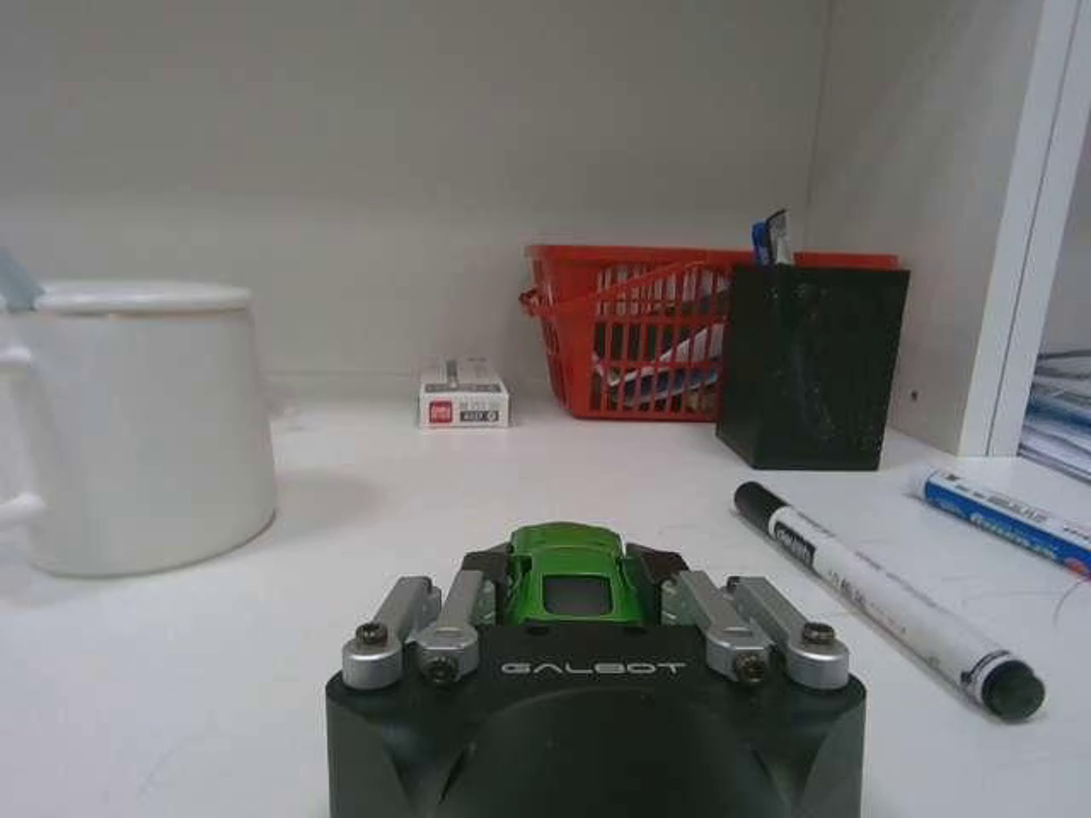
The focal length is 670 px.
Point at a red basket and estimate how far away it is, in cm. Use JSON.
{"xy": [648, 329], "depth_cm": 42.0}
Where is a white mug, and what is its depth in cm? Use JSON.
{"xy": [140, 420], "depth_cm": 21.2}
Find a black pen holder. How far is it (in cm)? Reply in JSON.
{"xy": [810, 365], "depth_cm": 34.1}
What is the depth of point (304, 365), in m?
0.561
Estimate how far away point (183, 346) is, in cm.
21.7
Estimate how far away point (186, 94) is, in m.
0.507
